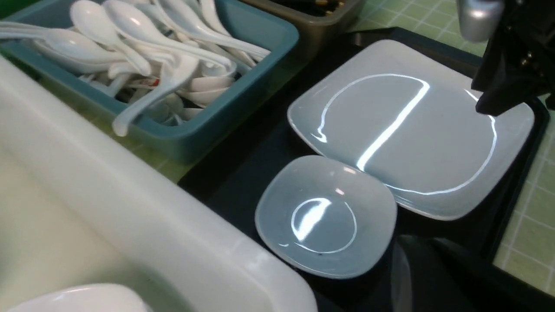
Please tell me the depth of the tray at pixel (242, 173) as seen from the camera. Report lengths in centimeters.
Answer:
44.2 centimeters
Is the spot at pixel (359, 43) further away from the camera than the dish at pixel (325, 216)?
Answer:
yes
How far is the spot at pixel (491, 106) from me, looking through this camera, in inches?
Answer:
13.1 inches
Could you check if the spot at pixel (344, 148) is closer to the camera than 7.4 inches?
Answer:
no
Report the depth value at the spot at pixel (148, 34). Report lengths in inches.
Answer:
18.3 inches
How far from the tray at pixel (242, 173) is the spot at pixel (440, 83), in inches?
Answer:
12.0 inches
